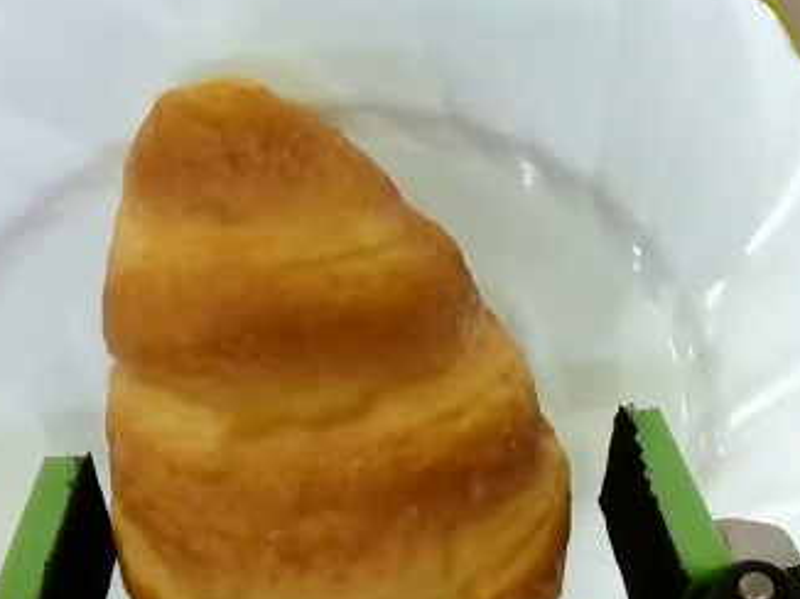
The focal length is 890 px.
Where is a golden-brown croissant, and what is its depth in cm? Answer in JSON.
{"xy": [327, 455], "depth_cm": 10.6}
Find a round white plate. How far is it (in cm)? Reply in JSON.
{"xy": [676, 173], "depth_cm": 12.4}
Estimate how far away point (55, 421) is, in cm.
14.3
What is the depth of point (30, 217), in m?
0.129
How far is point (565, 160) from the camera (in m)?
0.124
